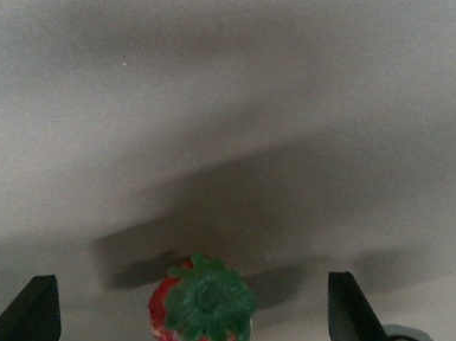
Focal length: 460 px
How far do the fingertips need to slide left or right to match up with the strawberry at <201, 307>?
Right: 4 millimetres
